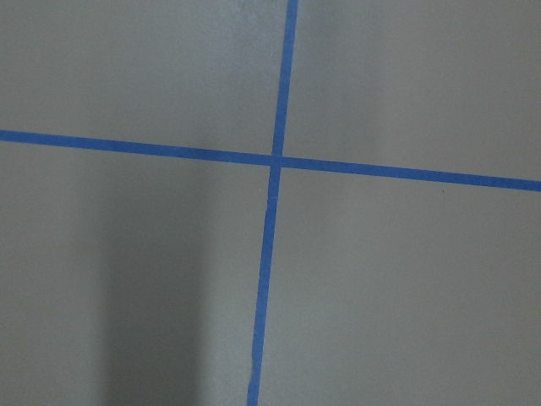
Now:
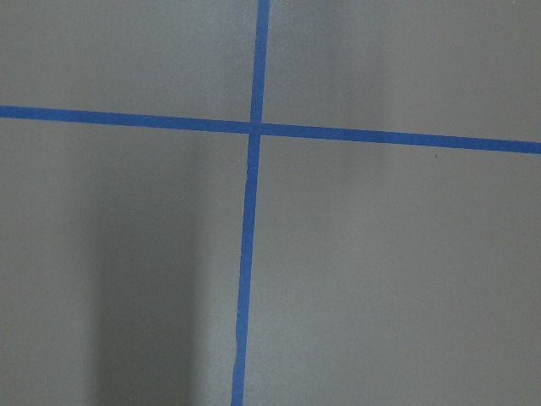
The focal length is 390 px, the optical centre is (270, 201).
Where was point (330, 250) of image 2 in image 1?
[342, 276]
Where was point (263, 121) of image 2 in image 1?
[284, 155]
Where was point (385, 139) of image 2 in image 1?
[396, 175]
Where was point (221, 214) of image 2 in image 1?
[242, 239]
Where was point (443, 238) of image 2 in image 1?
[447, 267]
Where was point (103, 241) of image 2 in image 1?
[131, 261]
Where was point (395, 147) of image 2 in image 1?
[404, 182]
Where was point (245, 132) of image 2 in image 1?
[266, 164]
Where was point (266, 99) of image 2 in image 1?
[287, 135]
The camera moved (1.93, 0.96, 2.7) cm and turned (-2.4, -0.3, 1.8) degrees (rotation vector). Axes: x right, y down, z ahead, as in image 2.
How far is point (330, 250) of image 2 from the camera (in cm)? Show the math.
Same point in image 1: (342, 276)
Lens distortion: small
With the camera's turn undone = (342, 276) rotated by (2.4, 0.3, -1.8) degrees = (346, 257)
Shift in x = 346 - 330 = 16 px
Pixels from centre = 346 - 270 = 76 px
Depth = (focal length * move right - pixels from centre * move ahead) / shift = (390 * 1.93 - 76 * 2.7) / 16 = (752.7 - 205.2) / 16 = 547.5 / 16 = 34.2 cm
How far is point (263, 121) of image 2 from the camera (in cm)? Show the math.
Same point in image 1: (284, 155)
Lens distortion: small
With the camera's turn undone = (284, 155) rotated by (2.4, 0.3, -1.8) degrees = (284, 138)
Shift in x = 284 - 263 = 21 px
Pixels from centre = 284 - 270 = 14 px
Depth = (focal length * move right - pixels from centre * move ahead) / shift = (390 * 1.93 - 14 * 2.7) / 21 = (752.7 - 37.8) / 21 = 714.9 / 21 = 34.0 cm
